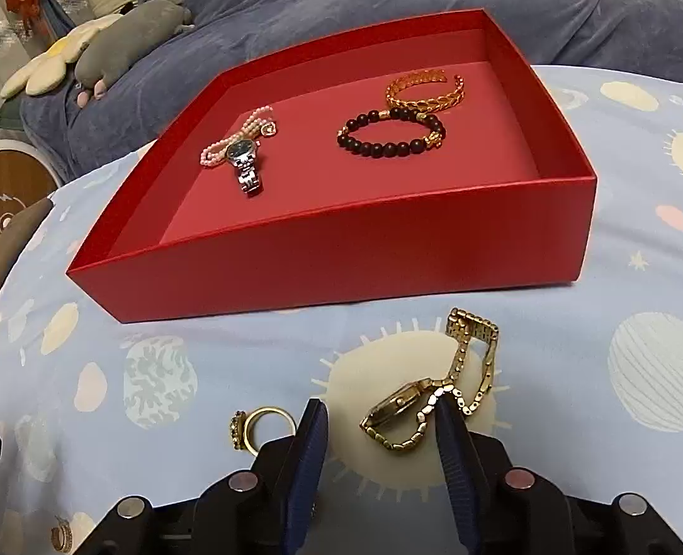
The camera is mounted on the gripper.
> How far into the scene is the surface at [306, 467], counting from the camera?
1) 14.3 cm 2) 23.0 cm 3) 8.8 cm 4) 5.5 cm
3
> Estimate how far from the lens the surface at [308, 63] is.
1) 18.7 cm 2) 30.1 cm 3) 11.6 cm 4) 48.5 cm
2
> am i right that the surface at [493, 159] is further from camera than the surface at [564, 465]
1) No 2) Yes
2
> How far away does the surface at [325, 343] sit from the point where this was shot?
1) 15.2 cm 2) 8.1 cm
1
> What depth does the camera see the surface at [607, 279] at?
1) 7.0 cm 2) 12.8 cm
2
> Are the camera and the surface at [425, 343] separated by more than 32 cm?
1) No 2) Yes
1
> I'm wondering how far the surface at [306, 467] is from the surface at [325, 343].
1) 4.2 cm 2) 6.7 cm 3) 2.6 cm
2
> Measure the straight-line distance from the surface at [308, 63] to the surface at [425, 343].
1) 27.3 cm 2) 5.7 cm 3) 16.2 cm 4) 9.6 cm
1
